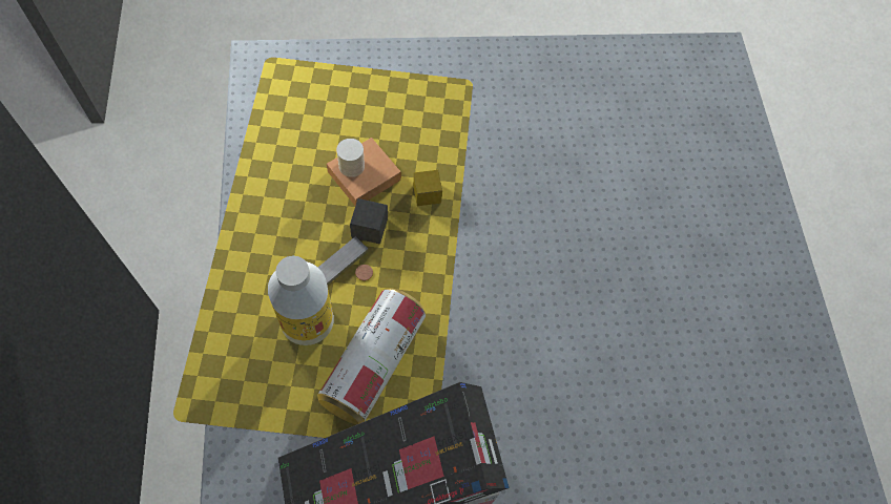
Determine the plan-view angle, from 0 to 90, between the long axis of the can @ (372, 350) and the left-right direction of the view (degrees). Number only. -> 62
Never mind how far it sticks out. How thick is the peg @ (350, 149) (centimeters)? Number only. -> 3.0
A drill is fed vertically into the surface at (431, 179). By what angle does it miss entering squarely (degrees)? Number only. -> 0
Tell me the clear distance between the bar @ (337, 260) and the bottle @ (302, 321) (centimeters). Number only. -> 0.4
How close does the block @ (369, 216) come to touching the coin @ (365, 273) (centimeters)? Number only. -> 2.9
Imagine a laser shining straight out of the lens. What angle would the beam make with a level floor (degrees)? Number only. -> 64
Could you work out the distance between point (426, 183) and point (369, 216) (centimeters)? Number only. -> 7.8
